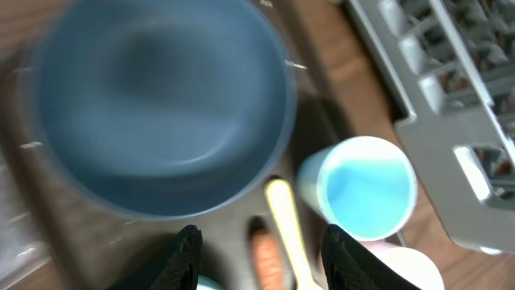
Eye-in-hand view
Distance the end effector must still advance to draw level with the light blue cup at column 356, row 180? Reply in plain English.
Projected onto the approach axis, the distance from the fingertips to the light blue cup at column 356, row 180 comes to 14.5 cm.

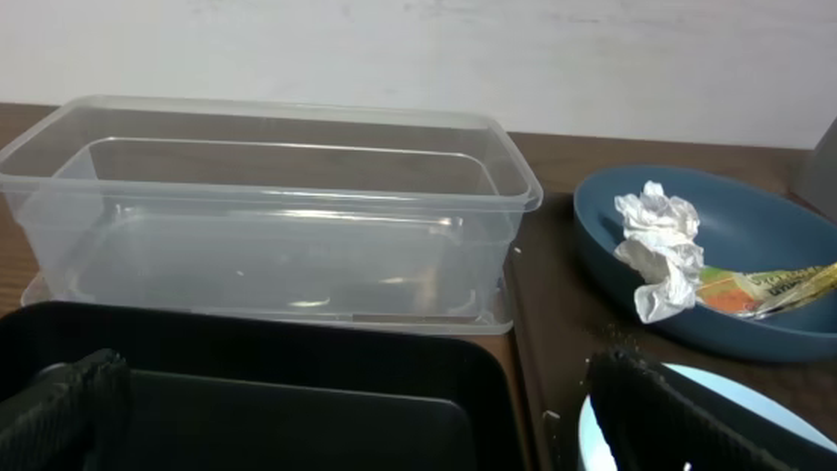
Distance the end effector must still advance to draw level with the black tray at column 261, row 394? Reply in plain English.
Projected onto the approach axis, the distance from the fingertips to the black tray at column 261, row 394 comes to 13.1 cm.

